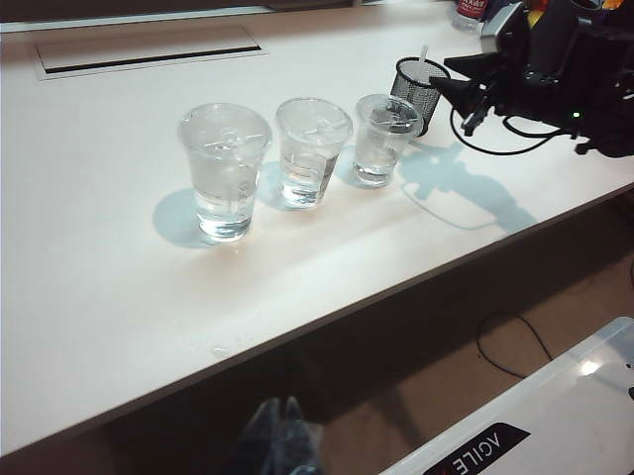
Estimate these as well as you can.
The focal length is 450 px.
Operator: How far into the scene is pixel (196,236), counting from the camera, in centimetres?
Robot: roughly 56.5 centimetres
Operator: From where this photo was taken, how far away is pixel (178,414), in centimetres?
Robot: roughly 105.2 centimetres
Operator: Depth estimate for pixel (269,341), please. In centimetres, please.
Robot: roughly 49.5 centimetres
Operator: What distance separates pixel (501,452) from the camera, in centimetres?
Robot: roughly 45.5 centimetres
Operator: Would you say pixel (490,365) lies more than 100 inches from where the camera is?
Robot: no
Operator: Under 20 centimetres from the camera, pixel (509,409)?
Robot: no
